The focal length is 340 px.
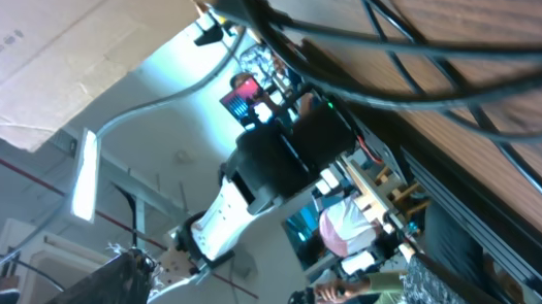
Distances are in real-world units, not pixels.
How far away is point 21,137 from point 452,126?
101.7cm

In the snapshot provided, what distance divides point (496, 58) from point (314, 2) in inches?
8.33

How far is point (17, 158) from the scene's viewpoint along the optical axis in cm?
309.9

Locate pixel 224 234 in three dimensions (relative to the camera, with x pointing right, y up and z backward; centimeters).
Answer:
(-6.3, -11.3, -46.1)

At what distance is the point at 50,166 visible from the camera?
3298 mm

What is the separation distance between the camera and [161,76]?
372.7 centimetres

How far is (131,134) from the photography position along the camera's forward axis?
3982 mm

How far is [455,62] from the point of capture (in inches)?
6.05

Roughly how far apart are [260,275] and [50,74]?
4316 millimetres

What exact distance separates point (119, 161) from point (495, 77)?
4.520 meters

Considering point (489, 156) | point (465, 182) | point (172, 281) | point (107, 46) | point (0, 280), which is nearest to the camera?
point (489, 156)

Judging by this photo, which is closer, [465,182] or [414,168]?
[465,182]

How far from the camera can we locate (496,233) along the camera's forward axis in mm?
213

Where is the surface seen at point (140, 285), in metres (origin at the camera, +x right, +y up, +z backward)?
(-0.033, -0.034, -0.087)

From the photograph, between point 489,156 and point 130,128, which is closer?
point 489,156

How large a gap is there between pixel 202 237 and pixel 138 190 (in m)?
3.905

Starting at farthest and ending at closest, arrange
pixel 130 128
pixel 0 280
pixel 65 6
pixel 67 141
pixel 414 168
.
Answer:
pixel 130 128 → pixel 67 141 → pixel 65 6 → pixel 0 280 → pixel 414 168

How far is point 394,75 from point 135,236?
3892mm

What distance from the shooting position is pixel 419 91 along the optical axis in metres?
0.207

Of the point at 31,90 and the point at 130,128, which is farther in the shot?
the point at 130,128

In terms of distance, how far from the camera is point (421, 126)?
10.00 inches

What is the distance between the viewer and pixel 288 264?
4.692 m

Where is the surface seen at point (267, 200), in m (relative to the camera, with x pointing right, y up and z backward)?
(-0.003, -0.051, -0.353)
